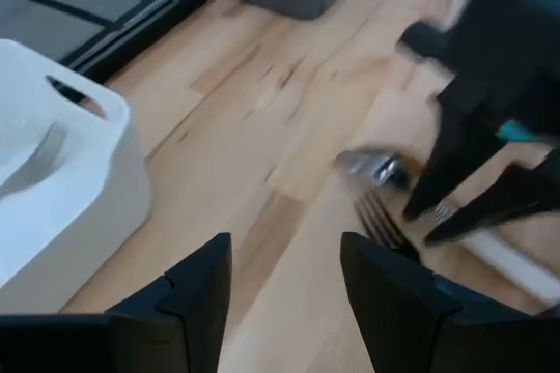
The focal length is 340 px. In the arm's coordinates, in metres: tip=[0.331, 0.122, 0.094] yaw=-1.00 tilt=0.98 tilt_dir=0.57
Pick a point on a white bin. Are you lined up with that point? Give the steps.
White bin: pixel (72, 231)
Where the gripper would land, going straight down: (276, 326)
Gap right in the image ≈ -0.104 m
Gap up in the image ≈ 0.034 m
Image right, in the arm's axes = (cos(yaw), sin(yaw)) = (cos(-1.00), sin(-1.00)) = (0.540, -0.841)
Image up, in the arm's axes = (-sin(yaw), cos(yaw)) = (0.841, 0.540)
Move = gap right × image right + gap up × image up = -0.104 × (0.540, -0.841) + 0.034 × (0.841, 0.540) = (-0.028, 0.106) m
Target = tip + move = (0.331, 0.122) + (-0.028, 0.106) = (0.303, 0.228) m
Length of the move = √((-0.028)² + 0.106²) = 0.110 m
Lined up (within 0.02 m)? 0.110 ≥ 0.02, so no
